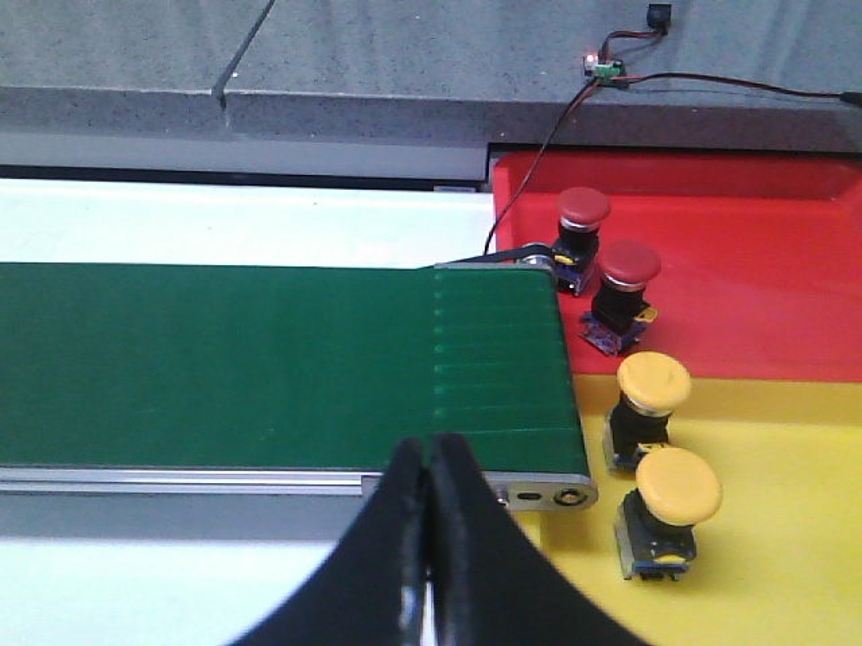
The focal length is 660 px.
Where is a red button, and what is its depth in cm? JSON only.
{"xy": [626, 261], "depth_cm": 41.6}
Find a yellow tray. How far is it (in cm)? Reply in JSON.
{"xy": [773, 578], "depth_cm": 35.1}
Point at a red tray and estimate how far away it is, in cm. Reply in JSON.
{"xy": [756, 234], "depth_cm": 55.4}
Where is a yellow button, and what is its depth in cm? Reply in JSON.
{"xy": [680, 487], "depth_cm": 30.5}
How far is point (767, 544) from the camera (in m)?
0.364
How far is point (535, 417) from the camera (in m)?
0.342
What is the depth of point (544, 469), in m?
0.321
